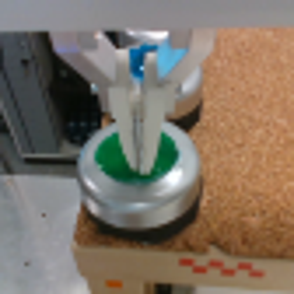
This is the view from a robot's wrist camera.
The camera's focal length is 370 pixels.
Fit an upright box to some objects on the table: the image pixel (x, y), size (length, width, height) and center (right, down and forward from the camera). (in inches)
round silver button: [162, 201], [2.5, 2.2, 1.5], [-0.2, 0.8, 8.1] in

